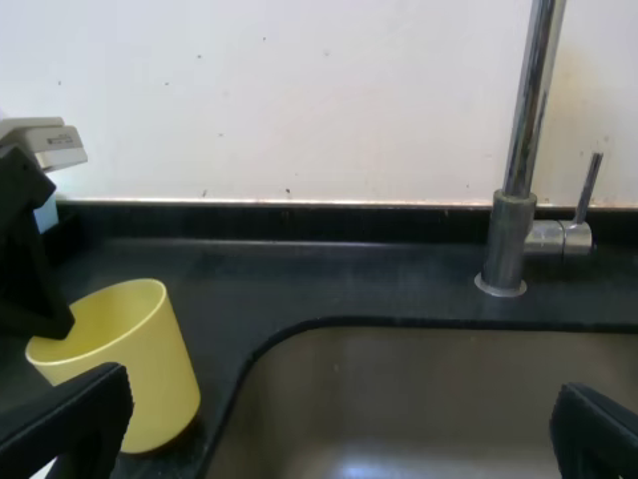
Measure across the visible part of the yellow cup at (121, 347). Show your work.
Actual span ≈ 9.8 cm
Edges: (76, 302), (191, 418)
Apparent span = √((191 − 76)² + (418 − 302)²) = 163 px
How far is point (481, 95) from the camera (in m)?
0.45
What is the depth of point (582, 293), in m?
0.40
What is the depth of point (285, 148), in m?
0.49
